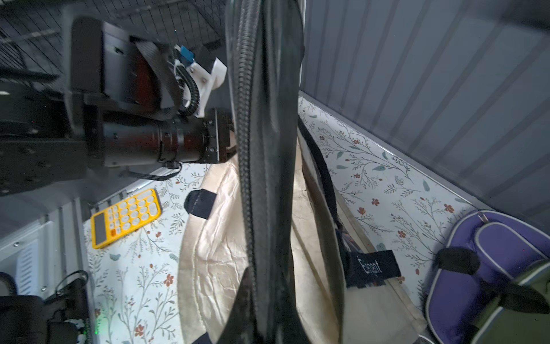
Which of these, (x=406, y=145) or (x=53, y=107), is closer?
(x=53, y=107)

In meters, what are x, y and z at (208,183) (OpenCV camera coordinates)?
(-0.089, 0.019, 0.290)

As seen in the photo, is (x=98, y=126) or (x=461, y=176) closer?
(x=98, y=126)

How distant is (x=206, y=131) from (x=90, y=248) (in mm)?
407

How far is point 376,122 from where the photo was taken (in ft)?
1.75

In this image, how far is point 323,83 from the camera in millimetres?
627

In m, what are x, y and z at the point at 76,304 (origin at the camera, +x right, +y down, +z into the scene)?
(-0.346, 0.230, 0.351)

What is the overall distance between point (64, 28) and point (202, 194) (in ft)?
0.66

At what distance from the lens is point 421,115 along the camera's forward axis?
437mm

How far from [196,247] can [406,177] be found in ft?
1.57

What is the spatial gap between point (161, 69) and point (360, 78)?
50.7 cm

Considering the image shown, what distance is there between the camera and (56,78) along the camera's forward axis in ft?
0.46

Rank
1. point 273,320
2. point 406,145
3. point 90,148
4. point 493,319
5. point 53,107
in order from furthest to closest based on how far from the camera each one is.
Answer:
point 406,145
point 493,319
point 90,148
point 53,107
point 273,320

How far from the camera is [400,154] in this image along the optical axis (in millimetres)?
513

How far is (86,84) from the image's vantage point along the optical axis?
0.466 ft

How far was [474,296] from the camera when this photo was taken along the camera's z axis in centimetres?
30.6

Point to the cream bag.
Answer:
(214, 252)

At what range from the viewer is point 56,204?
18.68 inches
